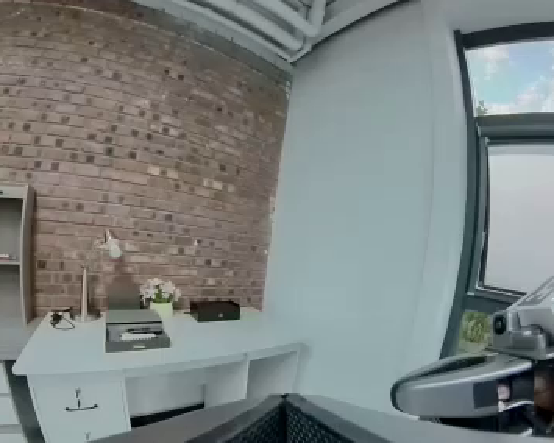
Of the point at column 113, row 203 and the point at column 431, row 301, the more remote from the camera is the point at column 113, row 203.
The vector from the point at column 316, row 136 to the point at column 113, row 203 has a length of 48.7 inches.
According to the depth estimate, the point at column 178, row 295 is 46.9 inches from the camera.
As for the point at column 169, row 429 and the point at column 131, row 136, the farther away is the point at column 131, row 136.
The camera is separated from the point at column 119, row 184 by 43.9 inches.
